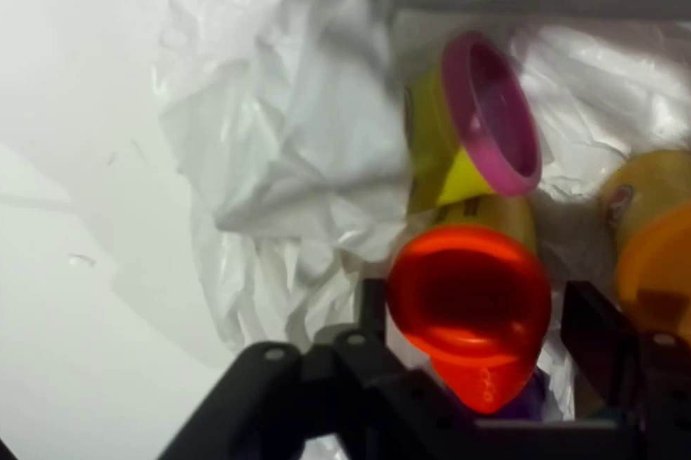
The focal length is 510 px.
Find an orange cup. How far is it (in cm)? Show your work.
Location: (467, 279)
Edge pixels: (398, 327), (549, 288)
Size in pixels = √((549 - 398)² + (327 - 288)²) = 156 px
Actual size ≈ 4.6 cm
Distance from the camera = focal length × actual size / size in pixels = 510 × 4.6 / 156 = 15.0 cm
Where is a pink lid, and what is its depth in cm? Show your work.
Location: (482, 89)
Edge pixels: (458, 37), (524, 193)
Size in pixels = √((524 - 458)² + (193 - 37)²) = 169 px
Actual size ≈ 4.8 cm
Distance from the camera = focal length × actual size / size in pixels = 510 × 4.8 / 169 = 14.5 cm
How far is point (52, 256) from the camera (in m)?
0.28
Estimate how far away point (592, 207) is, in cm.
18.2
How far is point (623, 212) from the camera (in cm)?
15.1
